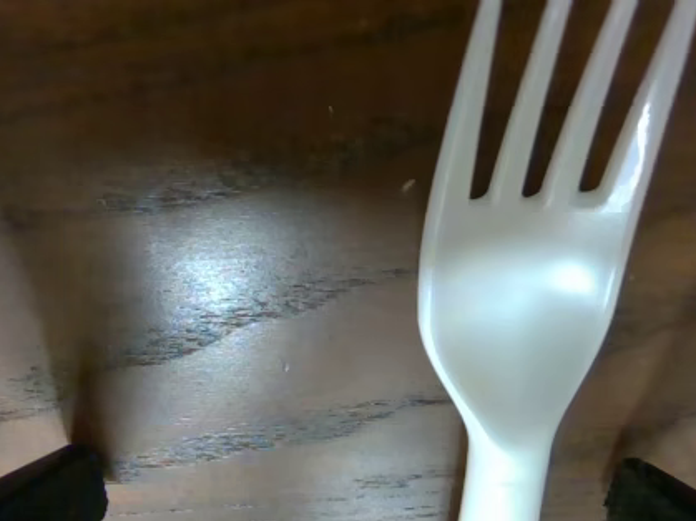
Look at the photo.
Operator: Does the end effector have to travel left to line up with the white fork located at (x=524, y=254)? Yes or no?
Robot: No.
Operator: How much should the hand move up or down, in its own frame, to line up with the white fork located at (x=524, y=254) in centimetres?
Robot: Up by 4.7 centimetres.
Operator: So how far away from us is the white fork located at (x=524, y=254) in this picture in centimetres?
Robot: ~6.9 centimetres.
